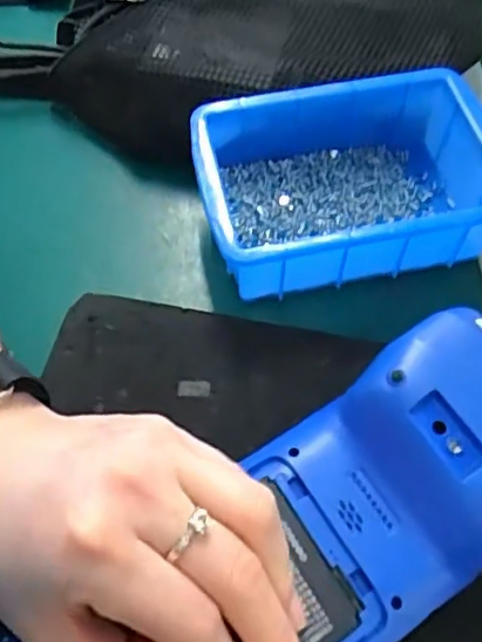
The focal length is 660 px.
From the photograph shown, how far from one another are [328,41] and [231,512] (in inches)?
10.26

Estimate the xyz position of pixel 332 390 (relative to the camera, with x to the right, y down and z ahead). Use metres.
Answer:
(0.041, 0.030, 0.303)

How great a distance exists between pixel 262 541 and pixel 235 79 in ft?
0.749

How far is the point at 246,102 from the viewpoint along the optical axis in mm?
330

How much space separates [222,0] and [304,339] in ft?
0.659

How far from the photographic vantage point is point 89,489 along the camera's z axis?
0.211m

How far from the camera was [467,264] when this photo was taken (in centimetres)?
35.2

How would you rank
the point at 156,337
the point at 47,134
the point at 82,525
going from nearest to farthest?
1. the point at 82,525
2. the point at 156,337
3. the point at 47,134

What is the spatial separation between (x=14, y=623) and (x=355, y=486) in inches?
4.99

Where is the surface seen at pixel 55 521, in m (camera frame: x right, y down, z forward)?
(-0.055, 0.058, 0.207)

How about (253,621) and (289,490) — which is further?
(289,490)

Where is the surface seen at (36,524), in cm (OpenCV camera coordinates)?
(-6.2, 6.0, 21.1)

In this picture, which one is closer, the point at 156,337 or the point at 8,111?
the point at 156,337

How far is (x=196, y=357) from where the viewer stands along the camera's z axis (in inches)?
12.39

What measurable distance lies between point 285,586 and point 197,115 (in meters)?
0.213

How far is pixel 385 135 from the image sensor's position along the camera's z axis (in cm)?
36.7

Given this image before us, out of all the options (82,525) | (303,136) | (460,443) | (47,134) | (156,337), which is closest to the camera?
(82,525)

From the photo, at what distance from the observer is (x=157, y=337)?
32.0cm

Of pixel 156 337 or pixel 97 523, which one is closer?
pixel 97 523

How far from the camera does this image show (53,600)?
0.213 m

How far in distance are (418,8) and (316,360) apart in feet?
0.742

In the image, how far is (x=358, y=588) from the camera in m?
0.253

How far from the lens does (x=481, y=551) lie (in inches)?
9.91
